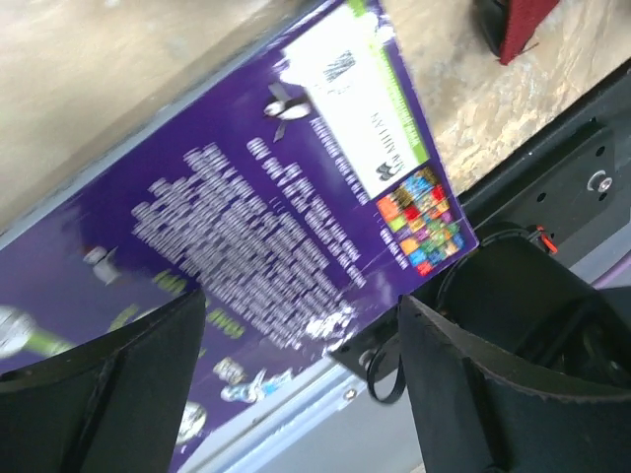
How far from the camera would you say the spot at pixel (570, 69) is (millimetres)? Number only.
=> 187
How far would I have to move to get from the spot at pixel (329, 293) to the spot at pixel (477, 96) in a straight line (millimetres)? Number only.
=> 113
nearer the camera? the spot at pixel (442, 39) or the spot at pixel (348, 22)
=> spot at pixel (348, 22)
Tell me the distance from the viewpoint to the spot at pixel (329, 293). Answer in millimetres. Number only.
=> 178
